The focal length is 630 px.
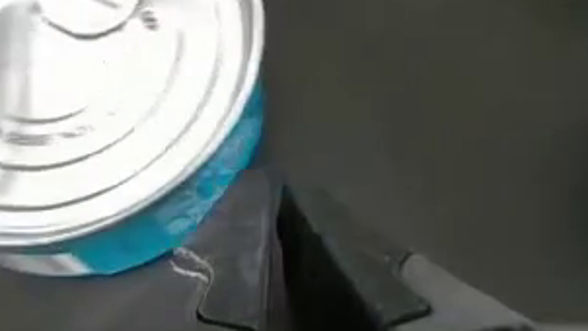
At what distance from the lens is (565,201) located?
142 mm

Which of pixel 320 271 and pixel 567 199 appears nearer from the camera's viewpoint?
pixel 320 271

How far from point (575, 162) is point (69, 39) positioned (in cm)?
11.0

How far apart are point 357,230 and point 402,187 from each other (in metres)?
0.06

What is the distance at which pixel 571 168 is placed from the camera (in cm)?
14.5

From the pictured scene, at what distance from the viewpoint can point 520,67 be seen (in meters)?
0.15

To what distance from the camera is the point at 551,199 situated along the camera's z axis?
0.14m

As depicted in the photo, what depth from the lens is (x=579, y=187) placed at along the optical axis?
0.14 m

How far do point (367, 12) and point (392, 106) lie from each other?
0.088 ft

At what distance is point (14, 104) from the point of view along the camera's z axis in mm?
111

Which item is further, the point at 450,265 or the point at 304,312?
the point at 450,265

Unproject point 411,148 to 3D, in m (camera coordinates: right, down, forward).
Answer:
(0.026, -0.004, 0.146)

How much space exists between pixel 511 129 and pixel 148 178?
0.276 feet

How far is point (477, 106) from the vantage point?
0.15 m

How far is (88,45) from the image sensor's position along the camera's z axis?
116mm

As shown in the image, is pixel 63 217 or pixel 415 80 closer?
pixel 63 217

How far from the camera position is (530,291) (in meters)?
0.14

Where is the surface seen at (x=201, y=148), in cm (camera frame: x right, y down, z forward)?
(-1.6, -0.3, 11.1)

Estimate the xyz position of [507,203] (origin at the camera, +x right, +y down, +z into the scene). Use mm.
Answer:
(45, 8, 142)

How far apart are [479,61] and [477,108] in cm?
1.3

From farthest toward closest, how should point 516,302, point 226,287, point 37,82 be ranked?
point 516,302, point 37,82, point 226,287

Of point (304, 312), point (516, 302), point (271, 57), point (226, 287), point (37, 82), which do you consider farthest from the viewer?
point (271, 57)

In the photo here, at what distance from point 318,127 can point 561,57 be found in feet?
0.20
